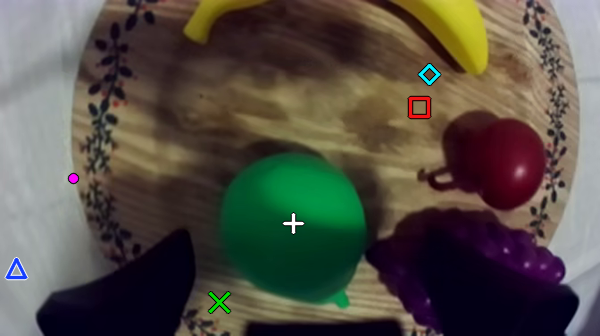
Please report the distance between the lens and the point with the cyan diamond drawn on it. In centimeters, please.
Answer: roughly 18.0 centimeters
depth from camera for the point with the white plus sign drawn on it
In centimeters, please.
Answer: roughly 13.3 centimeters
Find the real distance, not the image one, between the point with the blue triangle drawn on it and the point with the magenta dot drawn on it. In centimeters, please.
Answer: roughly 10.2 centimeters
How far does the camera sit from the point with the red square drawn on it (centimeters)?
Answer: roughly 18.3 centimeters
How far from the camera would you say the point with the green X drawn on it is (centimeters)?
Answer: roughly 19.4 centimeters
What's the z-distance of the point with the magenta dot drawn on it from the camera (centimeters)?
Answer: roughly 17.6 centimeters
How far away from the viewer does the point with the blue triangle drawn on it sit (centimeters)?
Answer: roughly 18.5 centimeters
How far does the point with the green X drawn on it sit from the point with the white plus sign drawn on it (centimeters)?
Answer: roughly 9.6 centimeters
